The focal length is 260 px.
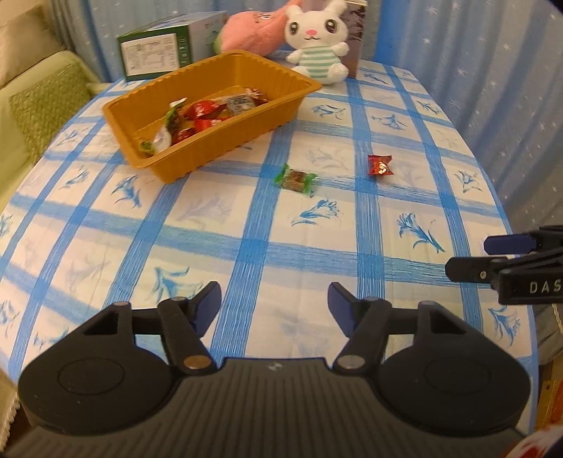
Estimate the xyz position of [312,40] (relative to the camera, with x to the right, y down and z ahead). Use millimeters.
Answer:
(72, -342, 404)

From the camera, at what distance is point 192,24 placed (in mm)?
424

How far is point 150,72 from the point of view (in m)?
0.502

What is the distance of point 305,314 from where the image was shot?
216 mm

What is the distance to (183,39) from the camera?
435mm

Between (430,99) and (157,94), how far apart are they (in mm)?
574

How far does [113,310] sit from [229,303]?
0.148 m

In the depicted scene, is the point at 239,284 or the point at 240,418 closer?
the point at 240,418

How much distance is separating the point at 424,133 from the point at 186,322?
1.516 feet

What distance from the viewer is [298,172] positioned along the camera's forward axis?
0.984 ft

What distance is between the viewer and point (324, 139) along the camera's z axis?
1.181ft

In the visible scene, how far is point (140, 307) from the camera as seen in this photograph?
213 millimetres

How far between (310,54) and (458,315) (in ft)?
1.584

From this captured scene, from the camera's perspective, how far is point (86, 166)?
32.9 cm

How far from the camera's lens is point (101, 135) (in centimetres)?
37.8

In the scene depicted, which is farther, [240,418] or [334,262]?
[334,262]

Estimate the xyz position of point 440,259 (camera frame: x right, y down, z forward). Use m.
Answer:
(0.182, 0.041, 0.245)

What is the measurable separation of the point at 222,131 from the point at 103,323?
0.846ft

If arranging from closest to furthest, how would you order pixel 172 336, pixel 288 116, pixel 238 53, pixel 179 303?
1. pixel 172 336
2. pixel 179 303
3. pixel 288 116
4. pixel 238 53

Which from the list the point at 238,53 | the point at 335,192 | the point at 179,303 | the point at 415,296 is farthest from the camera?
the point at 238,53

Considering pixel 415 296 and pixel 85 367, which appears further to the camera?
pixel 415 296

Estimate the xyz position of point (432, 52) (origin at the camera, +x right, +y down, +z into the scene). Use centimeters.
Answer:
(45.1, -48.7, 53.2)

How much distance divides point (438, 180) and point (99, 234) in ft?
1.479
